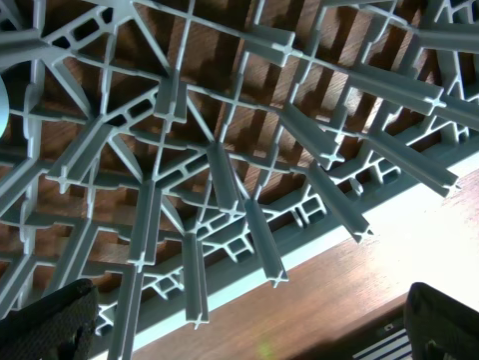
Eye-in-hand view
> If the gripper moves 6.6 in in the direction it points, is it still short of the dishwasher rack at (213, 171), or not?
No
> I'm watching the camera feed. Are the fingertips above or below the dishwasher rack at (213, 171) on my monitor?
In the photo, the fingertips are below the dishwasher rack at (213, 171).
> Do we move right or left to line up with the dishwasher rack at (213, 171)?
Hmm, left.
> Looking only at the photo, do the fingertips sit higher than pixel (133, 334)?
Yes.
